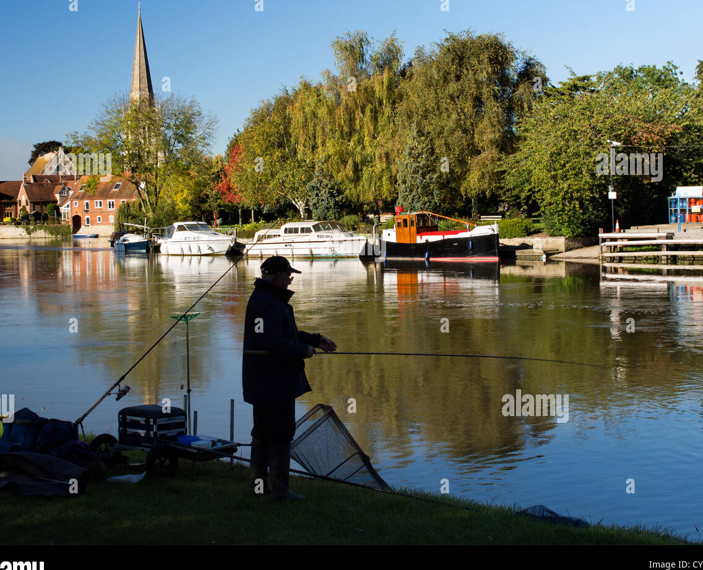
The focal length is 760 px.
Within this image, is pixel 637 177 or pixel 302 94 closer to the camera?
pixel 637 177

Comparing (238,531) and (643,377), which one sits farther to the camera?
(643,377)

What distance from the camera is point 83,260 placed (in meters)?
55.3

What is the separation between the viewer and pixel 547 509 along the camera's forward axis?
661cm

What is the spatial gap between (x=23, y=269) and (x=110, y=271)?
6336 mm

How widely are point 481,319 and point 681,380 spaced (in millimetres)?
8022

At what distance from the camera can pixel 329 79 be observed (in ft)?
196

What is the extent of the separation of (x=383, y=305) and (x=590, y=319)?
6816mm

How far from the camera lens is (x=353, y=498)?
6.61m

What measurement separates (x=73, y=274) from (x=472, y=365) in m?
31.3

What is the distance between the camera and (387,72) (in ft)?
185

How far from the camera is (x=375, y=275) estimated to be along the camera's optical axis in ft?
123

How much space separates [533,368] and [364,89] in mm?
46590

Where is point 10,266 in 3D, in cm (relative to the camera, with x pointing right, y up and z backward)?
(-2132, 115, -4780)

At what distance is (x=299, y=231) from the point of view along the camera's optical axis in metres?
52.7

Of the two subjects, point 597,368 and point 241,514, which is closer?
point 241,514

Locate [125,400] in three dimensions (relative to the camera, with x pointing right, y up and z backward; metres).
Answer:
(-3.50, -1.78, -11.84)

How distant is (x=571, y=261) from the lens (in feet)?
140

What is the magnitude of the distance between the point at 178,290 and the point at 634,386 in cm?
2128

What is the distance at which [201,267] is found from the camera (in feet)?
150

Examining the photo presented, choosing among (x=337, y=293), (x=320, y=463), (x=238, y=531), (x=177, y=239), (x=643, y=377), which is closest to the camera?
(x=238, y=531)

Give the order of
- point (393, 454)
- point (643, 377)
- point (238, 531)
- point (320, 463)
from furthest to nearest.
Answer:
point (643, 377)
point (393, 454)
point (320, 463)
point (238, 531)

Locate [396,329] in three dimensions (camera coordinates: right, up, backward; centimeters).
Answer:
(112, -111, -1913)
